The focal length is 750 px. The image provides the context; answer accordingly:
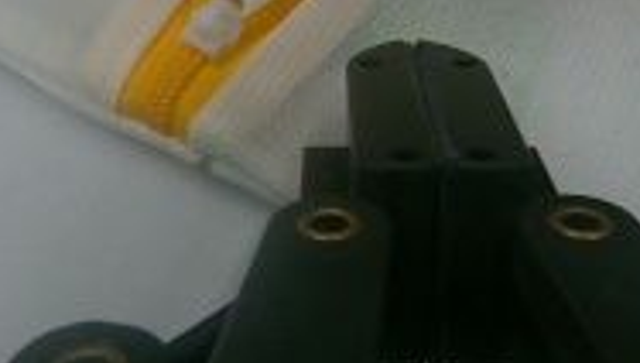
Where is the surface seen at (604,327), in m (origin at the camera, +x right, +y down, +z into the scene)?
(0.020, 0.010, 0.051)

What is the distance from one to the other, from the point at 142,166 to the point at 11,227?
0.02 metres

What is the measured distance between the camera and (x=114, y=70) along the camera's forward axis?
0.12 metres

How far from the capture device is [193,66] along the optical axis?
11.3 centimetres

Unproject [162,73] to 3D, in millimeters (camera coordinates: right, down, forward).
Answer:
(-24, -17, 114)

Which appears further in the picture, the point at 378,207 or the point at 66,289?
the point at 66,289

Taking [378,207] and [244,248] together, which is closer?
[378,207]

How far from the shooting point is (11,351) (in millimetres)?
105

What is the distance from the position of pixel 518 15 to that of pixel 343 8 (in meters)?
0.03

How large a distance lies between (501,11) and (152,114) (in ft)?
0.19

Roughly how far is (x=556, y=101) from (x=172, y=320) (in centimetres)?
6.5

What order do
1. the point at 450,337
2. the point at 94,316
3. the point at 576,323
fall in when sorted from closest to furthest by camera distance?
1. the point at 576,323
2. the point at 450,337
3. the point at 94,316

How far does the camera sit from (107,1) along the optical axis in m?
0.13

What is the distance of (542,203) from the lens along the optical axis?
6.3 cm

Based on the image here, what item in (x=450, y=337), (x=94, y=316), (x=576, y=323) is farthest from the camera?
(x=94, y=316)

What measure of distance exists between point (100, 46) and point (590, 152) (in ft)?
0.26

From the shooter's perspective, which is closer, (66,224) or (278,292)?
(278,292)

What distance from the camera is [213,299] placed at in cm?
10.6

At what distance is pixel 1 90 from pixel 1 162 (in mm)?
13

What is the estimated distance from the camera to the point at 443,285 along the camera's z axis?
0.07 meters

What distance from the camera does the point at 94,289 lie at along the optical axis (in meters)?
0.11

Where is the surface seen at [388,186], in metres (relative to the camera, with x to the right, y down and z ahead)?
(0.006, 0.000, 0.066)

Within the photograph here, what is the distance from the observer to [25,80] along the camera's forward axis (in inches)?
4.84
